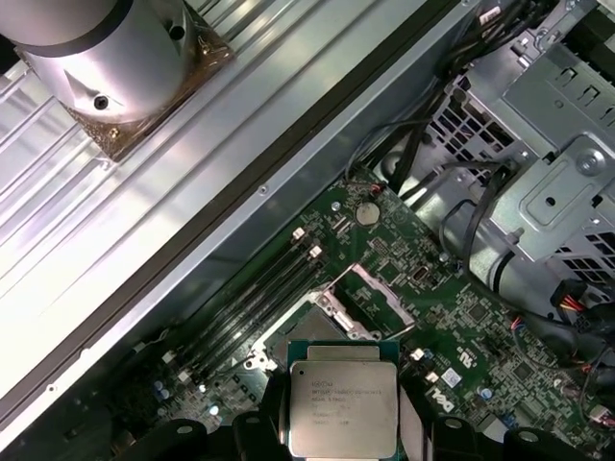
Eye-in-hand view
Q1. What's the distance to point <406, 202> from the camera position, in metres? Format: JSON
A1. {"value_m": 0.344}

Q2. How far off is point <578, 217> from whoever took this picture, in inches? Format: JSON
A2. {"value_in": 9.4}

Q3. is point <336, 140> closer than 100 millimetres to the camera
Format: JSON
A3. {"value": false}

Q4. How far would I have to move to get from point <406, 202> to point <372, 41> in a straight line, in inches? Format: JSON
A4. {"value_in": 6.4}

